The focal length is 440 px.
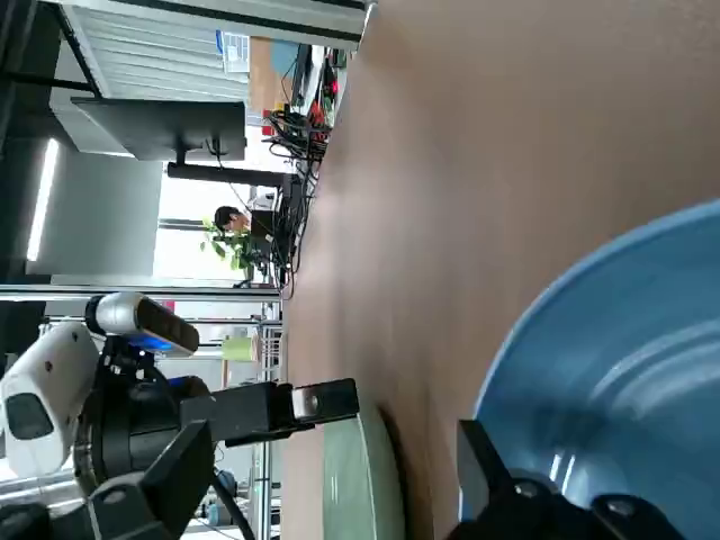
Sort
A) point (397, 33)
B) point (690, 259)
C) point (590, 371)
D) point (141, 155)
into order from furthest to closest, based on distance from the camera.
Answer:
point (141, 155) → point (397, 33) → point (590, 371) → point (690, 259)

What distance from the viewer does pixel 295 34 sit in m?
0.42

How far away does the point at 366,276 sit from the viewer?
405 mm

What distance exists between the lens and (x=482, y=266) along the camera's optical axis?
0.651 ft

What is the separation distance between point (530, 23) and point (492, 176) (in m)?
0.06

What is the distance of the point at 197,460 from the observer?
127 mm

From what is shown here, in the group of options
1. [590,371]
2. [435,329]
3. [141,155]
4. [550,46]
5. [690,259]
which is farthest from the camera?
[141,155]

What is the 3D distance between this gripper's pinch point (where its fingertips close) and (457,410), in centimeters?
8.4

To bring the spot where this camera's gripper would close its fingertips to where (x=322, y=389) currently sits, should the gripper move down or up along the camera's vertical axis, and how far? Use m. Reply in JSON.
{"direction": "down", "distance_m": 0.027}

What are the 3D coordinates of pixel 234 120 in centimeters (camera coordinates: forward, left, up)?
(95.5, 27.9, 33.2)

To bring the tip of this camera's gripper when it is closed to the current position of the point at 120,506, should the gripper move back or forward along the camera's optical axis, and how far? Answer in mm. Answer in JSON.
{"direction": "back", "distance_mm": 62}

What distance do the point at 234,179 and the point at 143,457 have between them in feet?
3.14

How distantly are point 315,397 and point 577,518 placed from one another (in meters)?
0.22

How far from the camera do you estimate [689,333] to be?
10.1 centimetres

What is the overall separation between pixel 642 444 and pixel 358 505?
30.5 cm

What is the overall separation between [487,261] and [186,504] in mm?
145

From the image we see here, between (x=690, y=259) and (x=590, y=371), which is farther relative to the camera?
(x=590, y=371)

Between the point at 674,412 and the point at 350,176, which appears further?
the point at 350,176

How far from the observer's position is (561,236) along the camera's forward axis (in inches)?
5.79

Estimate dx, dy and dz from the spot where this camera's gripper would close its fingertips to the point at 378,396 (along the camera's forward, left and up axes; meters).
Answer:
(0.194, -0.022, -0.045)

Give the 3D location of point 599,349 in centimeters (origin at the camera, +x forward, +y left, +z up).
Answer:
(11.8, -6.5, -2.1)

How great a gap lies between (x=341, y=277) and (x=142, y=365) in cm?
24.3

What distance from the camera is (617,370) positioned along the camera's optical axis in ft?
0.39

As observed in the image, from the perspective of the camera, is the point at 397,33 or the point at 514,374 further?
the point at 397,33

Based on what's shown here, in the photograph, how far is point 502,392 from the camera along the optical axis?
137mm

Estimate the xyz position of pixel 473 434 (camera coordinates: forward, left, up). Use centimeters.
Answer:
(12.5, -3.2, -4.7)

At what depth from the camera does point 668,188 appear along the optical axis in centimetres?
10.9
